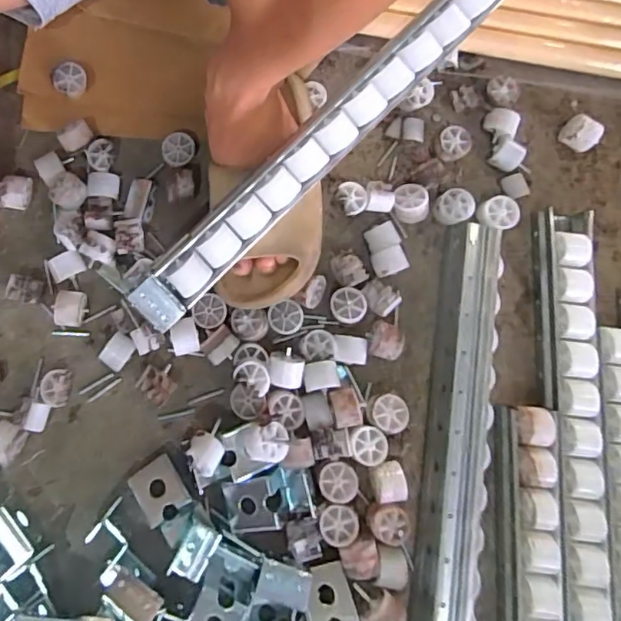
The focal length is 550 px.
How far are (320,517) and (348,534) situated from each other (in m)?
0.029

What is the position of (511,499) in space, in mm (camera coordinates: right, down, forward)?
(175, 165, 608)

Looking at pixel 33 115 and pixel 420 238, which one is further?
pixel 420 238

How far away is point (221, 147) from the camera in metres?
0.493

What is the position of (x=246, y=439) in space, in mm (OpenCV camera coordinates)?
(-66, 114, 538)

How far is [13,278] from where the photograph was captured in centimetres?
50.3

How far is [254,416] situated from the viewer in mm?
557

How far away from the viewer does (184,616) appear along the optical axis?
53.1 centimetres

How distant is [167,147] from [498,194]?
0.353 metres

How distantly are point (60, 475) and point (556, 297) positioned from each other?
522 millimetres

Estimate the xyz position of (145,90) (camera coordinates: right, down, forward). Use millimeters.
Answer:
(-182, -245, 555)

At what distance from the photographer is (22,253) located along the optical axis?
20.85 inches

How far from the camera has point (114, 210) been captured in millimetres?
542

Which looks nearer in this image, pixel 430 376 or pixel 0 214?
pixel 0 214

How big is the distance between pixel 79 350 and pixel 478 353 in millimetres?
397

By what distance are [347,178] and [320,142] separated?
5.28 inches

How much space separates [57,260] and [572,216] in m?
0.549

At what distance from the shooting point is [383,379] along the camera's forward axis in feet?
1.994

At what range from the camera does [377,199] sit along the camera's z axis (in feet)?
1.933

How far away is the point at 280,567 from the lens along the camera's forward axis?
54.9 centimetres
